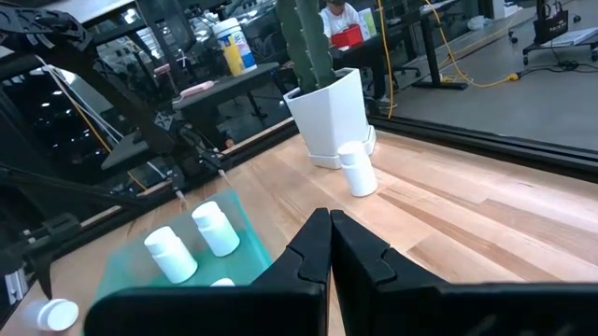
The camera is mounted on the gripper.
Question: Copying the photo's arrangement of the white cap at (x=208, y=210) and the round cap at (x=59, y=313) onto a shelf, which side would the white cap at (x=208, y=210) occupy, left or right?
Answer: Right.

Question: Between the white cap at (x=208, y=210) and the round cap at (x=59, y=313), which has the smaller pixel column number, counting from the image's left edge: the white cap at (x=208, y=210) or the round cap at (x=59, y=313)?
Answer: The round cap.

